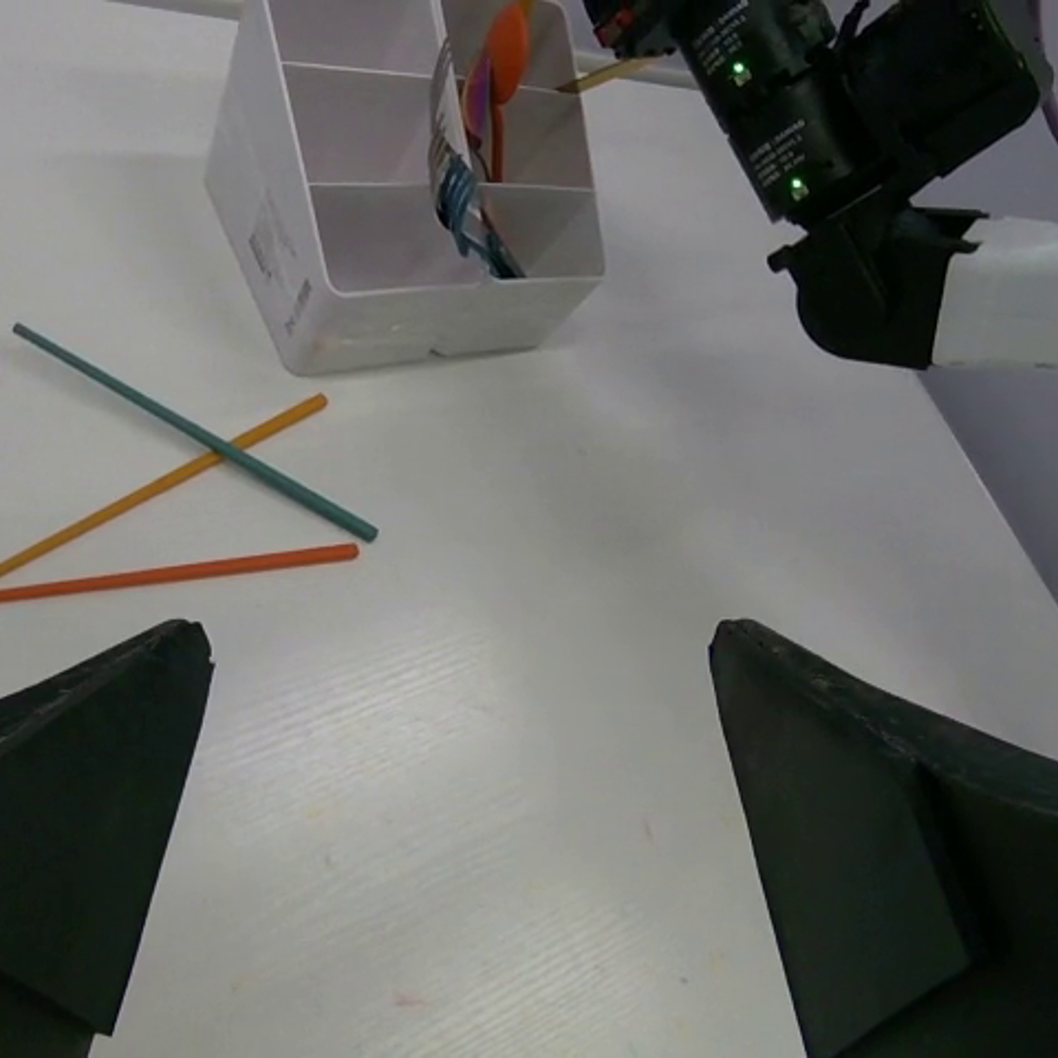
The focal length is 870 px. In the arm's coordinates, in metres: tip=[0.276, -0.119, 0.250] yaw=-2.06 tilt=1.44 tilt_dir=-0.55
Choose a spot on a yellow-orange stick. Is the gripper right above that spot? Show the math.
Yellow-orange stick: at (111, 512)
Spot straight below the gripper: (198, 868)
Error right in the image ≈ -0.064 m
Error up in the image ≈ 0.143 m
Image right, in the arm's axes = (cos(yaw), sin(yaw)) = (cos(-2.06), sin(-2.06)) = (-0.470, -0.883)
Image up, in the arm's axes = (-sin(yaw), cos(yaw)) = (0.883, -0.470)
Move = error right × image right + error up × image up = -0.064 × (-0.470, -0.883) + 0.143 × (0.883, -0.470) = (0.156, -0.011) m
Target = tip + move = (0.276, -0.119) + (0.156, -0.011) = (0.432, -0.130) m
Distance to move = √(0.156² + (-0.011)²) = 0.156 m
Lined up (within 0.02 m)? 0.156 ≥ 0.02, so no
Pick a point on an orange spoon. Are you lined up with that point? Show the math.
Orange spoon: at (503, 56)
Spot straight below the gripper: (198, 868)
Error right in the image ≈ 0.053 m
Error up in the image ≈ 0.347 m
Image right, in the arm's axes = (cos(yaw), sin(yaw)) = (cos(-2.06), sin(-2.06)) = (-0.470, -0.883)
Image up, in the arm's axes = (-sin(yaw), cos(yaw)) = (0.883, -0.470)
Move = error right × image right + error up × image up = 0.053 × (-0.470, -0.883) + 0.347 × (0.883, -0.470) = (0.281, -0.210) m
Target = tip + move = (0.276, -0.119) + (0.281, -0.210) = (0.557, -0.329) m
Distance to move = √(0.281² + (-0.210)²) = 0.351 m
Lined up (within 0.02 m)? 0.351 ≥ 0.02, so no
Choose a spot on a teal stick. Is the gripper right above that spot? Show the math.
Teal stick: at (199, 435)
Spot straight below the gripper: (198, 868)
Error right in the image ≈ -0.034 m
Error up in the image ≈ 0.189 m
Image right, in the arm's axes = (cos(yaw), sin(yaw)) = (cos(-2.06), sin(-2.06)) = (-0.470, -0.883)
Image up, in the arm's axes = (-sin(yaw), cos(yaw)) = (0.883, -0.470)
Move = error right × image right + error up × image up = -0.034 × (-0.470, -0.883) + 0.189 × (0.883, -0.470) = (0.183, -0.059) m
Target = tip + move = (0.276, -0.119) + (0.183, -0.059) = (0.459, -0.178) m
Distance to move = √(0.183² + (-0.059)²) = 0.192 m
Lined up (within 0.02 m)? 0.192 ≥ 0.02, so no
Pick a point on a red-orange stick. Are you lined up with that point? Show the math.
Red-orange stick: at (133, 578)
Spot straight below the gripper: (198, 868)
Error right in the image ≈ -0.048 m
Error up in the image ≈ 0.114 m
Image right, in the arm's axes = (cos(yaw), sin(yaw)) = (cos(-2.06), sin(-2.06)) = (-0.470, -0.883)
Image up, in the arm's axes = (-sin(yaw), cos(yaw)) = (0.883, -0.470)
Move = error right × image right + error up × image up = -0.048 × (-0.470, -0.883) + 0.114 × (0.883, -0.470) = (0.123, -0.011) m
Target = tip + move = (0.276, -0.119) + (0.123, -0.011) = (0.399, -0.130) m
Distance to move = √(0.123² + (-0.011)²) = 0.123 m
Lined up (within 0.02 m)? 0.123 ≥ 0.02, so no
